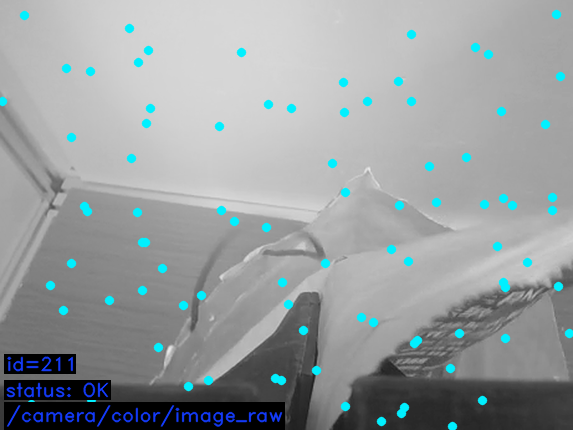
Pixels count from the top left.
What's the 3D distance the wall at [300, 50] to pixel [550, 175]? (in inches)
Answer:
~12.7 inches
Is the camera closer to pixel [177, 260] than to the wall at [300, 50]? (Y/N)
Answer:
N
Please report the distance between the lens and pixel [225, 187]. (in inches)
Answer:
~27.0 inches
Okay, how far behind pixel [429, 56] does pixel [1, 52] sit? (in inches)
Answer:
~4.1 inches
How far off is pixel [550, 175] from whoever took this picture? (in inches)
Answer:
~21.6 inches
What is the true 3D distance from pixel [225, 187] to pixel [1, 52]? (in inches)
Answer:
~11.5 inches
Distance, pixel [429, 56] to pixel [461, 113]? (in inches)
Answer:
~3.1 inches
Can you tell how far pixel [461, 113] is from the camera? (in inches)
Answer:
~19.8 inches
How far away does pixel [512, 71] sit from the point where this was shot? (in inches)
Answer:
~17.7 inches
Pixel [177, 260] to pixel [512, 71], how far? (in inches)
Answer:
~17.9 inches
